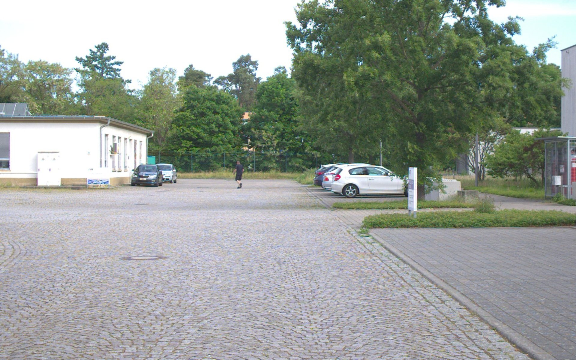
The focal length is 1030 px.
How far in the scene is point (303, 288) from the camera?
40.8ft

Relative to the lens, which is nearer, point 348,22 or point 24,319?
point 24,319

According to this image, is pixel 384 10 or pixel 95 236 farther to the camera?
pixel 384 10

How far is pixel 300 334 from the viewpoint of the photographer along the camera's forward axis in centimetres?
920

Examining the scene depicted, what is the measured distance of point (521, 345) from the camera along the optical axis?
8689 millimetres

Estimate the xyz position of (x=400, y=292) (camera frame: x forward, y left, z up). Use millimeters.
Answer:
(12170, -1361, -1366)

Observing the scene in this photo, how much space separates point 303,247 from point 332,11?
15.8 m

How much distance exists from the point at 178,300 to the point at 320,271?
3.55 metres

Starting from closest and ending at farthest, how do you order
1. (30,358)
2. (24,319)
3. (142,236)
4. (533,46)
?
(30,358), (24,319), (142,236), (533,46)

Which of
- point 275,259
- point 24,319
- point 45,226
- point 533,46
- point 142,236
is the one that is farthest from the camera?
point 533,46

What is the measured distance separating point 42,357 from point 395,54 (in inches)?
956

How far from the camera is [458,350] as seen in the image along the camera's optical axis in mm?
8395

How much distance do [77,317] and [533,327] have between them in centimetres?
440

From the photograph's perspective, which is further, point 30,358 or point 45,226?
point 45,226

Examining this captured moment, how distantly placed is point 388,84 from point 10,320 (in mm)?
24221

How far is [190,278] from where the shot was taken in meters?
13.6

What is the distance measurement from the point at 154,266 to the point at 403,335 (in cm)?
695

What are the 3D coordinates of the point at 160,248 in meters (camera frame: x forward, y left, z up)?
(18.61, 2.27, -1.31)

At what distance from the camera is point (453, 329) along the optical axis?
950 cm

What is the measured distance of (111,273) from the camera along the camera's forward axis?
14.4m

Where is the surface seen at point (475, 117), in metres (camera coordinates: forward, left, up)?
(33.04, -6.10, 1.90)

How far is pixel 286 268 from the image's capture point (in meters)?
15.0

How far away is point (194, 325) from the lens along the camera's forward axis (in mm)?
9660
